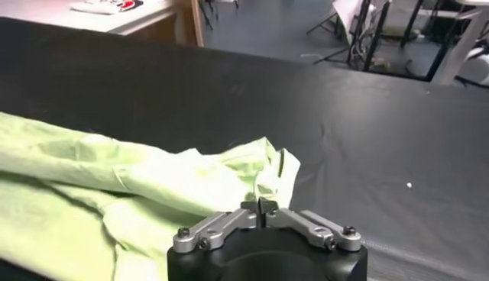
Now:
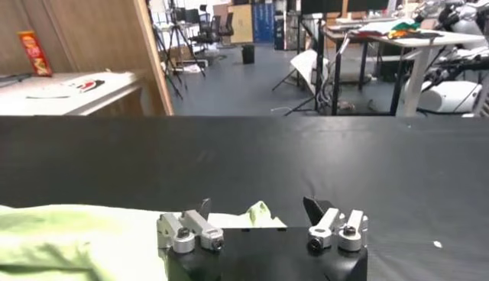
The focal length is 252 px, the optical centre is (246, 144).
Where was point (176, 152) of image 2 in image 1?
[211, 83]
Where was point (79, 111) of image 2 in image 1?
[119, 31]
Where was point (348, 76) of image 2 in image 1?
[392, 29]
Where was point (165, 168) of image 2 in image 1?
[201, 96]
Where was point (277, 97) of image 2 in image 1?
[310, 42]
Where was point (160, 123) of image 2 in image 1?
[194, 54]
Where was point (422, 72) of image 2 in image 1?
[475, 37]
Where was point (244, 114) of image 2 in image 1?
[273, 55]
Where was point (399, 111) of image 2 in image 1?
[436, 77]
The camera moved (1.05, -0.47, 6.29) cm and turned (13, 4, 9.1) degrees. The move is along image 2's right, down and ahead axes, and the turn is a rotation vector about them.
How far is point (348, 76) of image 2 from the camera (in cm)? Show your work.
Match in image 1: (392, 29)
Lens distortion: small
With the camera's turn undone = (392, 29) rotated by (-13, -4, -9.1) degrees = (346, 78)
Shift in x = 346 - 348 = -2 px, too small to triangulate
Depth ≈ 345.6 cm
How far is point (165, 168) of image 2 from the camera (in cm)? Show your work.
Match in image 1: (201, 96)
Lens distortion: small
With the camera's turn undone = (201, 96) rotated by (-13, -4, -9.1) degrees = (181, 162)
Shift in x = 181 - 165 = 16 px
Pixels from centre = 181 - 246 = -65 px
Depth = (focal length * move right - pixels from centre * move ahead) / shift = (252 * 1.05 - (-65) * 6.29) / 16 = (264.6 - (-408.85)) / 16 = 673.45 / 16 = 42.1 cm
